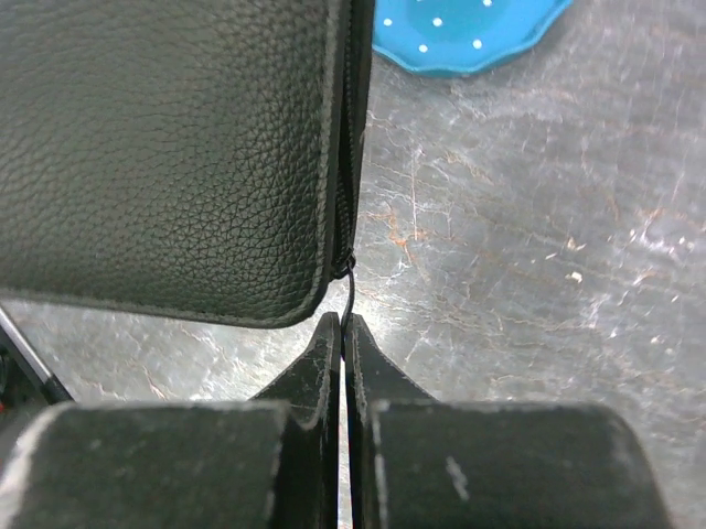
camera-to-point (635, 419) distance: 28.4 cm
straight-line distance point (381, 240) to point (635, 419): 21.9 cm
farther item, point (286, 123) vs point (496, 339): point (496, 339)
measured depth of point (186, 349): 38.1 cm
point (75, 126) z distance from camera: 9.6 cm
